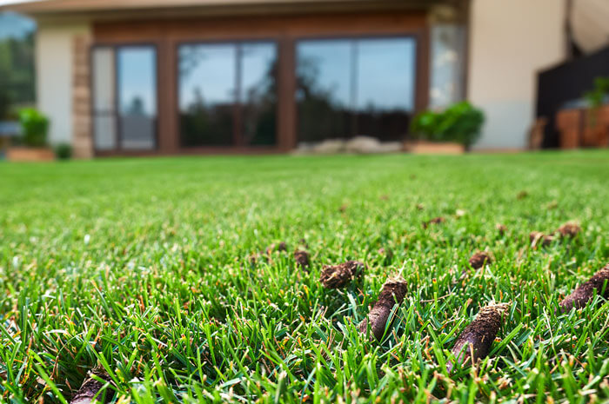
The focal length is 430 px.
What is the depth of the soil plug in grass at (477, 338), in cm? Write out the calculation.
Edges: (495, 303), (464, 365)
Real size ≈ 8.3 cm
Apparent size = √((495 - 464)² + (365 - 303)²) = 69 px
Depth = focal length · real size / apparent size = 430 · 8.3 / 69 = 51.7 cm
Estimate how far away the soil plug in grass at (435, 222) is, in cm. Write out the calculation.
Edges: (422, 226), (444, 218)
Real size ≈ 6.8 cm
Apparent size = √((444 - 422)² + (226 - 218)²) = 23 px
Depth = focal length · real size / apparent size = 430 · 6.8 / 23 = 127.1 cm
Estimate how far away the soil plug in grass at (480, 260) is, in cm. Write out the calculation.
Edges: (469, 264), (490, 254)
Real size ≈ 4.5 cm
Apparent size = √((490 - 469)² + (264 - 254)²) = 23 px
Depth = focal length · real size / apparent size = 430 · 4.5 / 23 = 84.1 cm
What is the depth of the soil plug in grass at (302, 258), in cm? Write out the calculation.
Edges: (303, 250), (303, 268)
Real size ≈ 3.9 cm
Apparent size = 268 - 250 = 18 px
Depth = focal length · real size / apparent size = 430 · 3.9 / 18 = 93.2 cm
